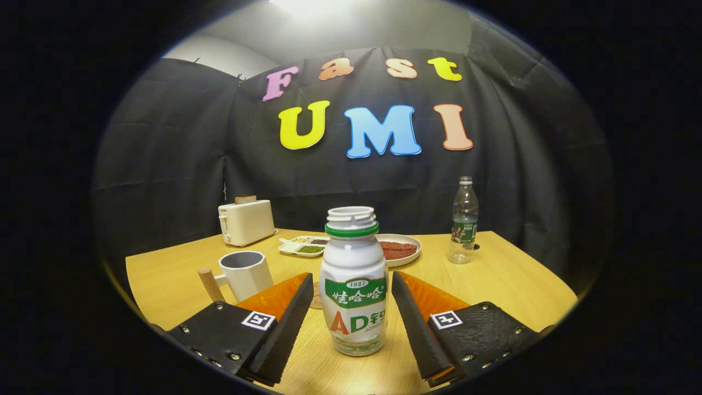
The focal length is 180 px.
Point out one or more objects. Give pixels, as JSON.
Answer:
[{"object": "desk", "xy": [510, 285]}]

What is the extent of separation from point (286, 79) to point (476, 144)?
52.09 inches

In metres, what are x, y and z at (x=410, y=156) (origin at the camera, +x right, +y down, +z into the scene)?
(0.257, -0.261, 0.796)

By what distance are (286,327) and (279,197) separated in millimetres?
1025

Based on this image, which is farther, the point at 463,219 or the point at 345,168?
the point at 345,168

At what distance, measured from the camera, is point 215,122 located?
94.3 cm

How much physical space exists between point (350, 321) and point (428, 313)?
0.06 meters

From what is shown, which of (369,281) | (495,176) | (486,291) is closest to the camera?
(369,281)

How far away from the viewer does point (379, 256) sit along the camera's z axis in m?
0.12

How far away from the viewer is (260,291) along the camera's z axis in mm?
215

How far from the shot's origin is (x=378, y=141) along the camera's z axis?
826 millimetres

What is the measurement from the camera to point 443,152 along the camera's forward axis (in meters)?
0.76

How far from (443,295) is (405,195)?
0.75 meters

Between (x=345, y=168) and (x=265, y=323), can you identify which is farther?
(x=345, y=168)

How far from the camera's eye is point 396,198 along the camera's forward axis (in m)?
0.83

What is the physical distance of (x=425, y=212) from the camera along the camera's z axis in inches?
31.60

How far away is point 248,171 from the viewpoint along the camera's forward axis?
1043 millimetres

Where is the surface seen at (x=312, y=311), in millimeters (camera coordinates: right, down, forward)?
(-68, 193, 230)
